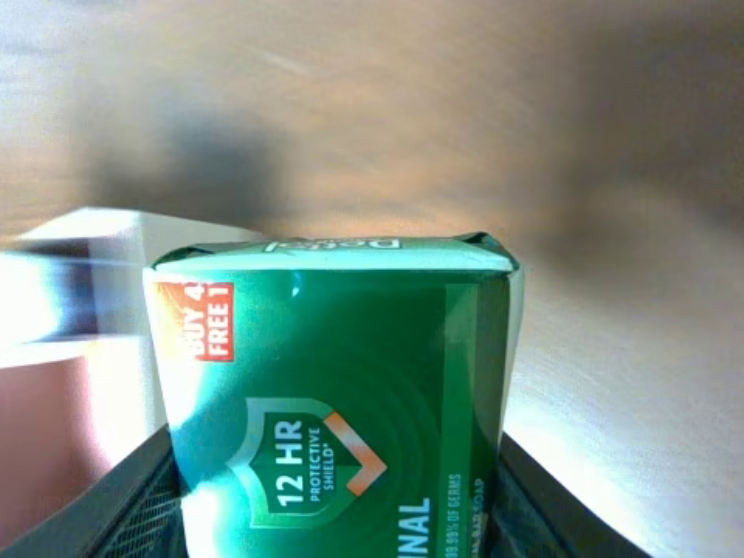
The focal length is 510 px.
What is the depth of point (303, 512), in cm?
7.5
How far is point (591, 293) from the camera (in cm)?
20.0
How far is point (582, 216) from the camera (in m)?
0.203
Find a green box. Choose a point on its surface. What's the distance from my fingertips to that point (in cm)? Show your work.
Where the fingertips would meet: at (330, 461), depth ≈ 9.5 cm
Green box: at (334, 341), depth ≈ 7.0 cm
Ahead = object depth - fingertip depth = 7.0 - 9.5 = -2.5 cm
Right of the fingertips ≈ 0.0 cm
Down from the fingertips ≈ -2.6 cm
Straight-line distance = √(ahead² + right² + down²) = √((-2.5)² + 0.0² + (-2.6)²) = 3.6 cm
